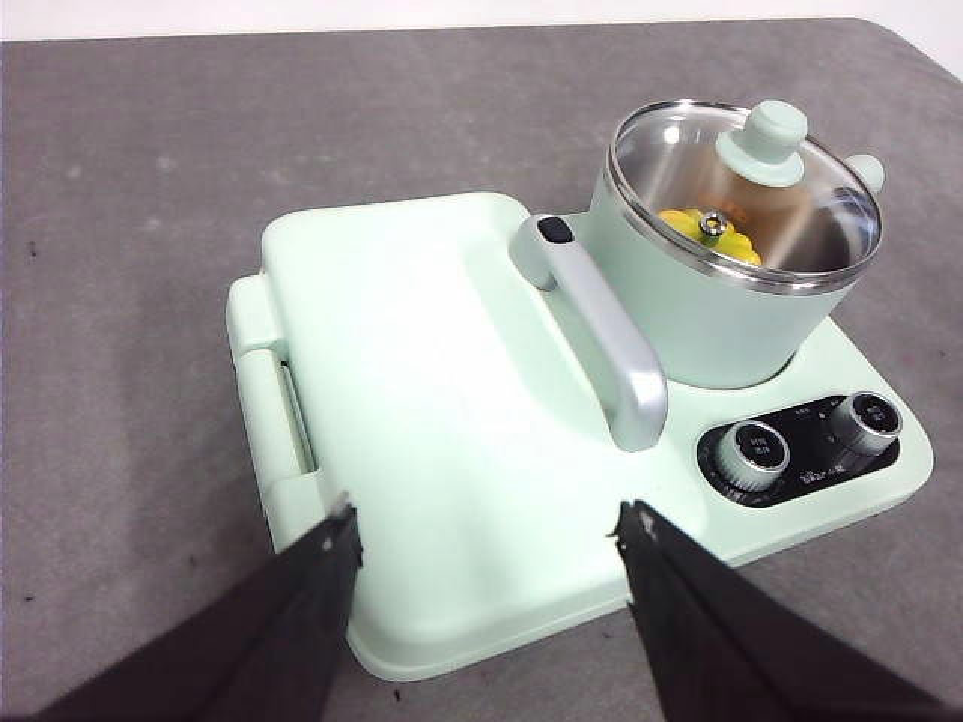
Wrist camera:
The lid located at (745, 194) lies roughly 32 cm from the fingertips.
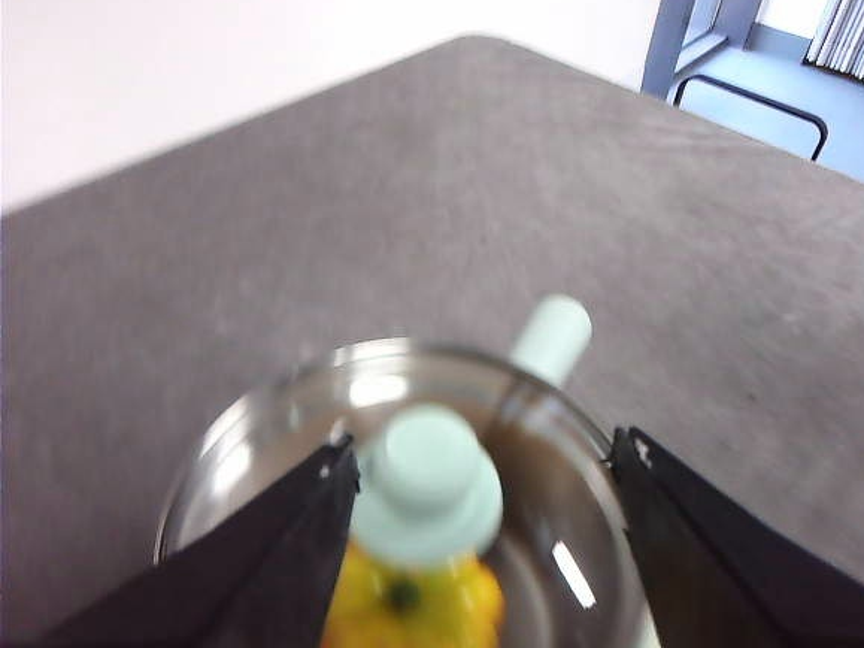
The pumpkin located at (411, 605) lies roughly 14 cm from the fingertips.
